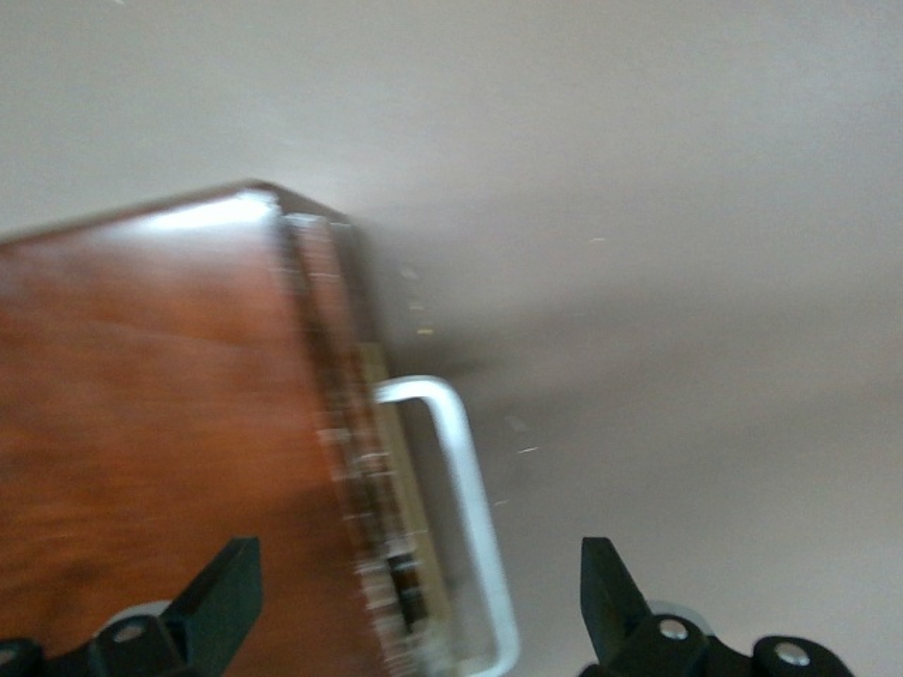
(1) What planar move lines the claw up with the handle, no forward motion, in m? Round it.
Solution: 0.01 right, then 0.02 up
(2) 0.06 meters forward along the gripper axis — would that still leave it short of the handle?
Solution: yep
